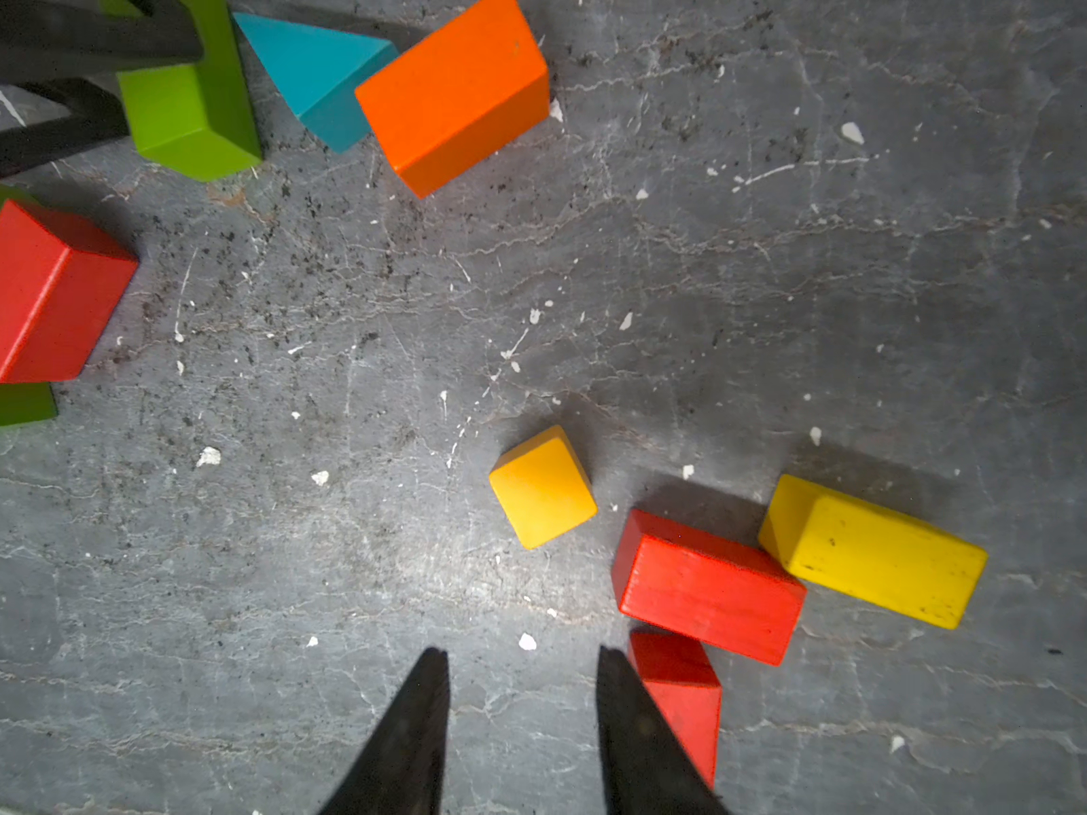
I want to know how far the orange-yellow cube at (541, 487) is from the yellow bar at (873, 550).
approximately 115mm
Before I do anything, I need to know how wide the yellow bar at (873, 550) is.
approximately 31mm
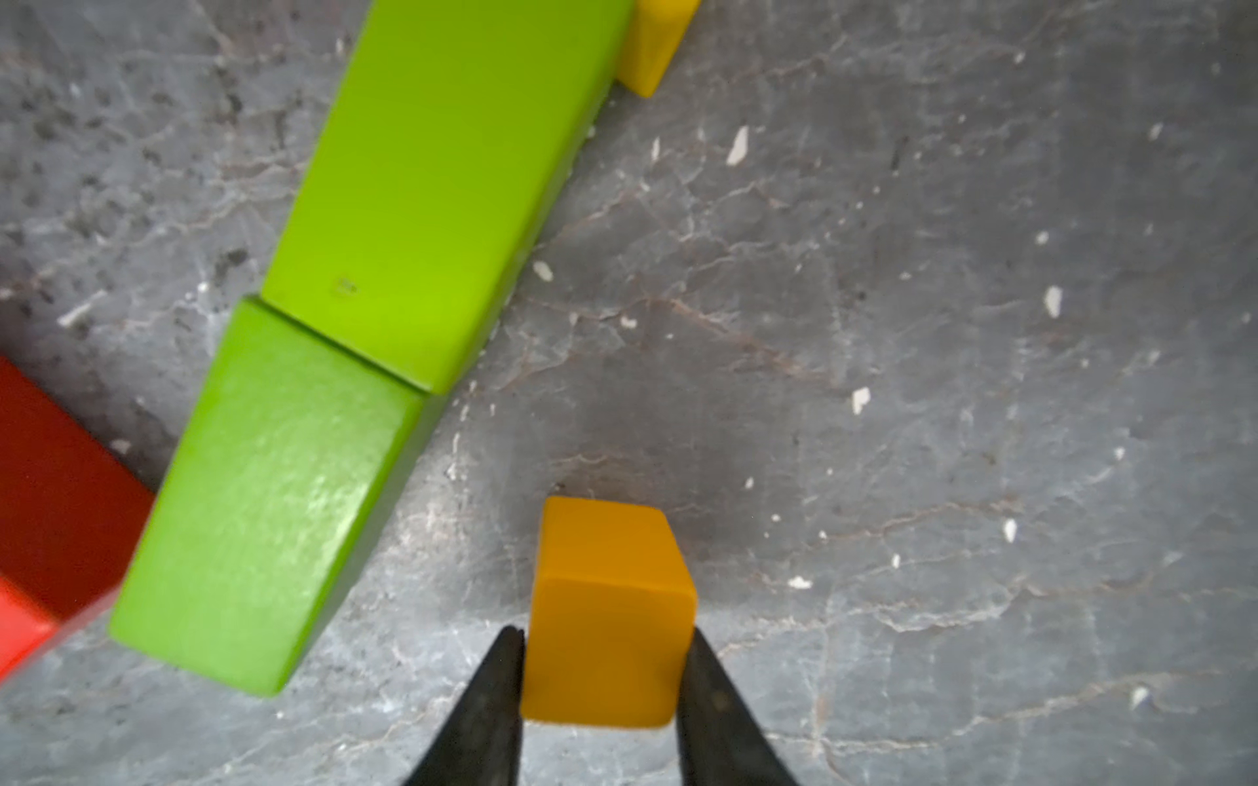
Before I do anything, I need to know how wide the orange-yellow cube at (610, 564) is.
approximately 29mm
